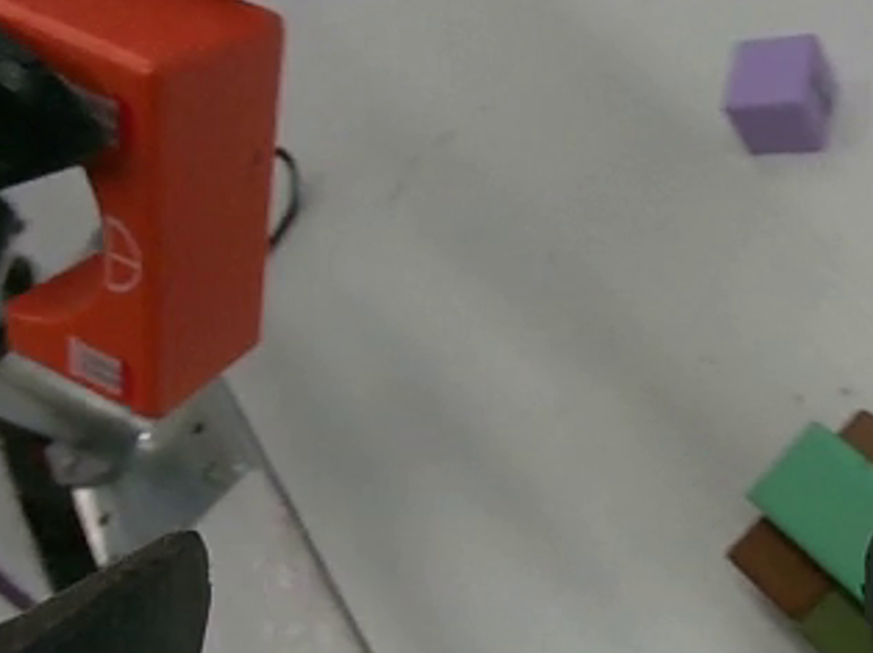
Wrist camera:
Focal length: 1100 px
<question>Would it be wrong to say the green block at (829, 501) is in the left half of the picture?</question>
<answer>Yes</answer>
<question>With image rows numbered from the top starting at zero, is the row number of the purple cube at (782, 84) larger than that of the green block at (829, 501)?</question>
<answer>No</answer>
